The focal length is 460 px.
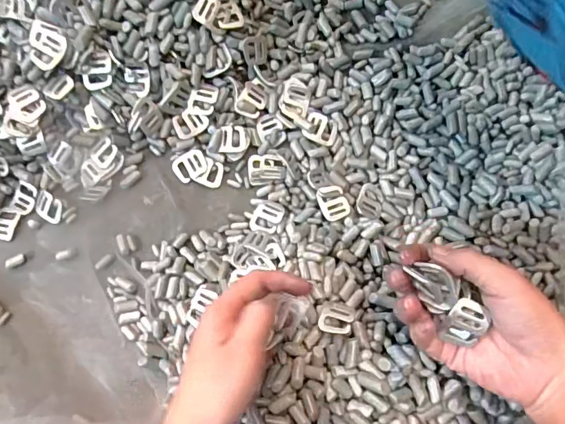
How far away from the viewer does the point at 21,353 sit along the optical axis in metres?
0.421

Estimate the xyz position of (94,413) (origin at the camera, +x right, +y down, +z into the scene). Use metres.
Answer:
(-0.167, 0.179, 0.404)

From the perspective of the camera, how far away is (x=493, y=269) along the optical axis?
292mm

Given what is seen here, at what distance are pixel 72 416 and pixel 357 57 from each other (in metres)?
0.440

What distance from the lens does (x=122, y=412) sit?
39.8cm

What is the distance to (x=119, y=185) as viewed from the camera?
0.448 m

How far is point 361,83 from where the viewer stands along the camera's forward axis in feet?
1.542

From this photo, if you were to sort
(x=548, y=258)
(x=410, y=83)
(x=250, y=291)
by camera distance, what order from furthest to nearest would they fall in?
(x=410, y=83) → (x=548, y=258) → (x=250, y=291)

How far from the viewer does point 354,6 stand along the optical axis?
492 millimetres

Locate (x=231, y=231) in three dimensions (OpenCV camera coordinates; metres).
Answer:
(-0.049, 0.019, 0.438)

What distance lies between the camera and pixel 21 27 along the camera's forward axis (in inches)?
15.92

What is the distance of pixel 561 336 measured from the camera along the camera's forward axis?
0.917 ft

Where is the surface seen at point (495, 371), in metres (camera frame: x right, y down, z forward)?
(0.137, 0.102, 0.297)

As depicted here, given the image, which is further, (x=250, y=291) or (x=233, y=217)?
(x=233, y=217)

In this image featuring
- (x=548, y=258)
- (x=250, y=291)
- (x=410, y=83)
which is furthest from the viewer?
(x=410, y=83)

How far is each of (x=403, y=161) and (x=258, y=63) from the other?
0.562 feet

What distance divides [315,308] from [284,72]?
0.778ft

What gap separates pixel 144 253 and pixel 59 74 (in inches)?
7.11

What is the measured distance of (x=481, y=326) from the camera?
305mm

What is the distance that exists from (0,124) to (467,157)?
439mm

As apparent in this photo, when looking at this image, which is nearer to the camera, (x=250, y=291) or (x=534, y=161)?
(x=250, y=291)

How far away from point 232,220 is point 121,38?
19.5cm
